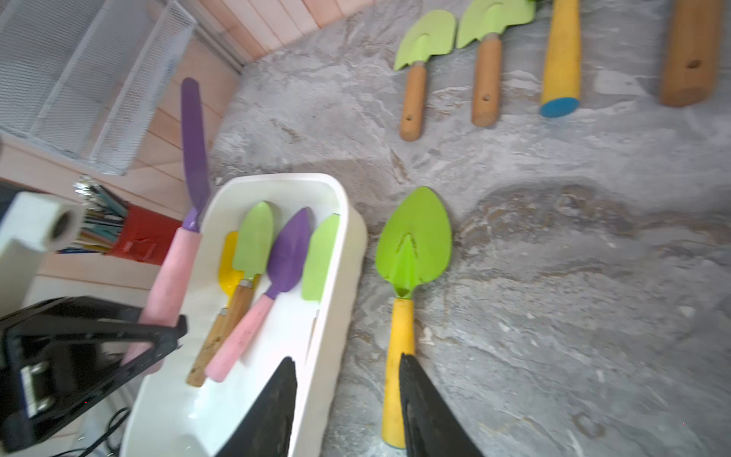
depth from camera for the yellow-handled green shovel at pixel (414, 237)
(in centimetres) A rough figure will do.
It's roughly 23 centimetres from the lens.
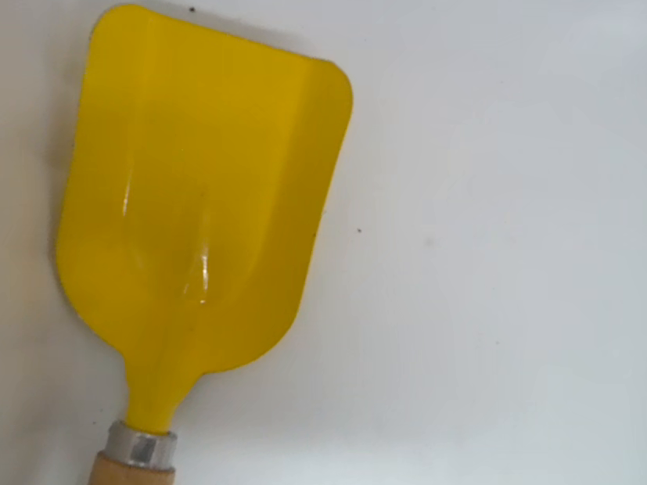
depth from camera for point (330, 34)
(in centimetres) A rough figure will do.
It's roughly 16 centimetres from the lens.
